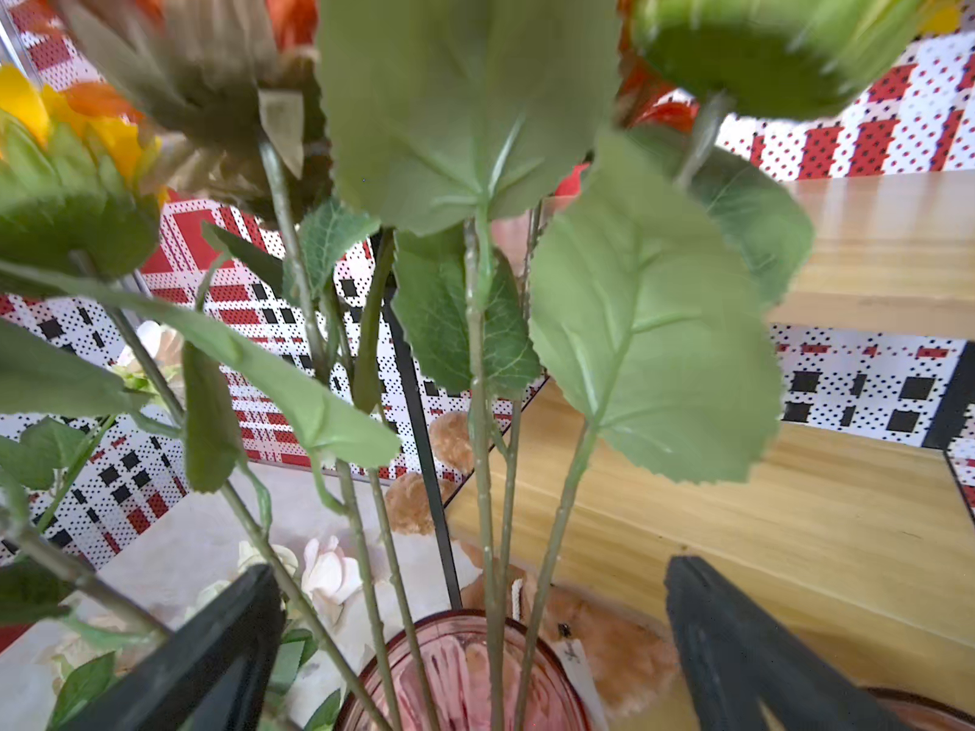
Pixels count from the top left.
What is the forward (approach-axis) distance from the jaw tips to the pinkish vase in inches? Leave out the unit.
2.0
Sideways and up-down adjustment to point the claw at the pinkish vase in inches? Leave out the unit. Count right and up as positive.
(-0.4, -3.8)
